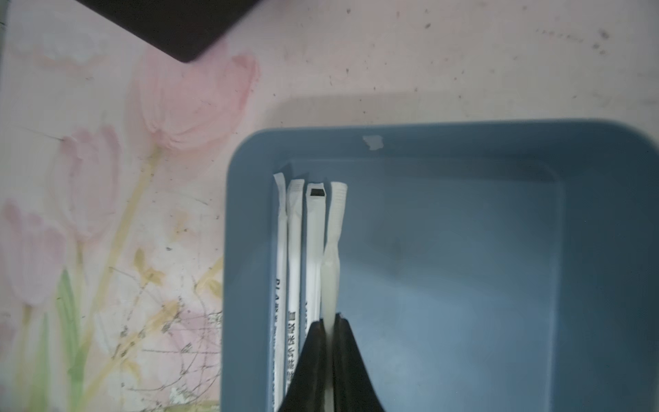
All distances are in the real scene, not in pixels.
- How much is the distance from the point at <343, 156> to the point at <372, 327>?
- They're about 10.3 centimetres apart.
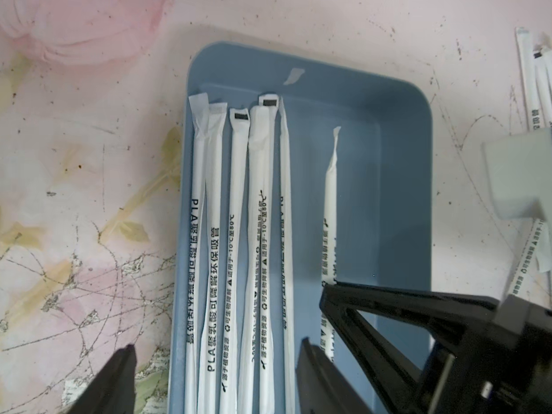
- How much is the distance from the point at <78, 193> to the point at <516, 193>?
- They're about 22.0 centimetres apart.
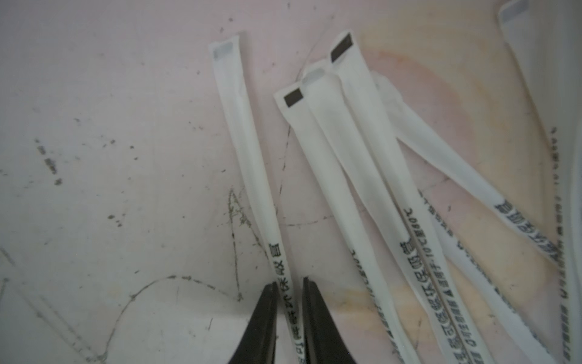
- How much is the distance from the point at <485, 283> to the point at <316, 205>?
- They're about 9.0 centimetres apart.
